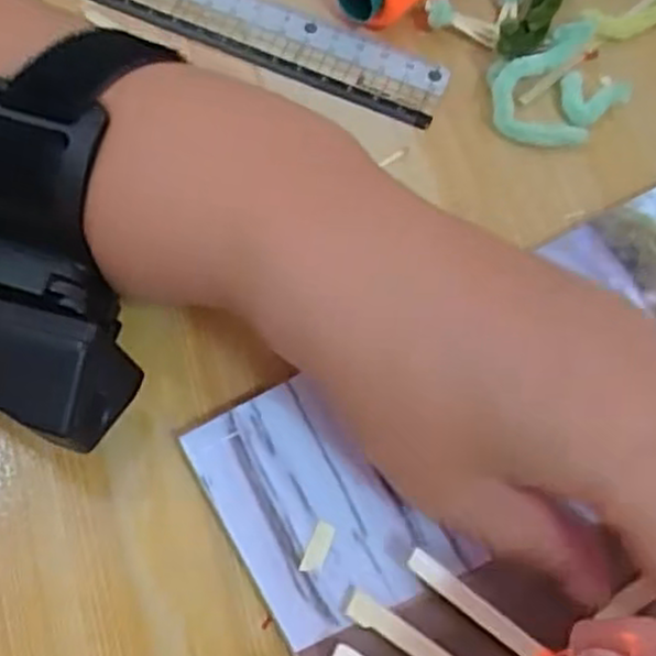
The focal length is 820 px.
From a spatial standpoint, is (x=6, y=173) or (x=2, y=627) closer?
(x=6, y=173)

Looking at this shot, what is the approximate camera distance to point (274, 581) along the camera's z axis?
224 millimetres

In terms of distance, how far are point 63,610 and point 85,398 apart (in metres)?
0.066

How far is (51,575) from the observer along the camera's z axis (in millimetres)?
226

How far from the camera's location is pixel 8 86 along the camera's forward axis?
0.199 m

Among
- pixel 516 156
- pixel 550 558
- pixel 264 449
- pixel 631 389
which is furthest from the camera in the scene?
pixel 516 156

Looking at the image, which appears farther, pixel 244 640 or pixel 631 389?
pixel 244 640

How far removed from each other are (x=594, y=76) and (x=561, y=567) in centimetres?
18.8

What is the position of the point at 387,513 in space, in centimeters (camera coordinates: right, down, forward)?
(1.7, 5.4, 23.7)

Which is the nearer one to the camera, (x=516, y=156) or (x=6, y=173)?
(x=6, y=173)

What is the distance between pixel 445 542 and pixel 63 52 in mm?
169

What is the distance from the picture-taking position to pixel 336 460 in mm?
241

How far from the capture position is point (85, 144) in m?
0.197

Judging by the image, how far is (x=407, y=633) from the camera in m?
0.221

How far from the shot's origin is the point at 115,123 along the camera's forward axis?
0.652ft

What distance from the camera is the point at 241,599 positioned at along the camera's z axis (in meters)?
0.228

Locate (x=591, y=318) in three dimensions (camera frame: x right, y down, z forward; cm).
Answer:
(6.1, -0.2, 19.3)

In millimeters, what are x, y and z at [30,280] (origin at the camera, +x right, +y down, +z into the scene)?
(-78, -13, 211)

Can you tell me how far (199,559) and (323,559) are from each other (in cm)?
3.6

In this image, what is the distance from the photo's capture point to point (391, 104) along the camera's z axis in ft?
0.996

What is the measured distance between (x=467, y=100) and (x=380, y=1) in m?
0.047

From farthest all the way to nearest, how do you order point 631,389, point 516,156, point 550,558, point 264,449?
point 516,156
point 264,449
point 550,558
point 631,389

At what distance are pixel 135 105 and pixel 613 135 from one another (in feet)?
0.603
